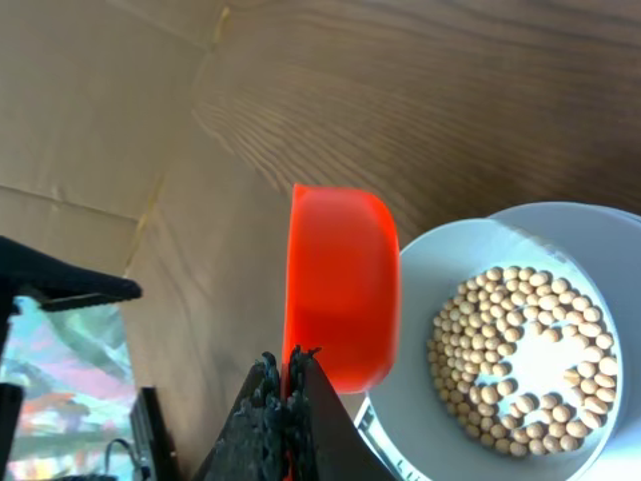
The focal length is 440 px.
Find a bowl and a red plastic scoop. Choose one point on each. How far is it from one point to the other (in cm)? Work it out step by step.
Bowl: pixel (470, 246), depth ≈ 22.0 cm
Red plastic scoop: pixel (343, 301), depth ≈ 11.0 cm
Offset in the image plane ≈ 8.4 cm
Depth offset = 22.0 - 11.0 = 11.0 cm
Total distance = √(offset in the image plane² + depth offset²) = √(8.4² + 11.0²) = 13.8 cm
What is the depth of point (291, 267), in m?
0.110
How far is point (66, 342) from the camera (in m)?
1.006
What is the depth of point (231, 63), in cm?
73.8
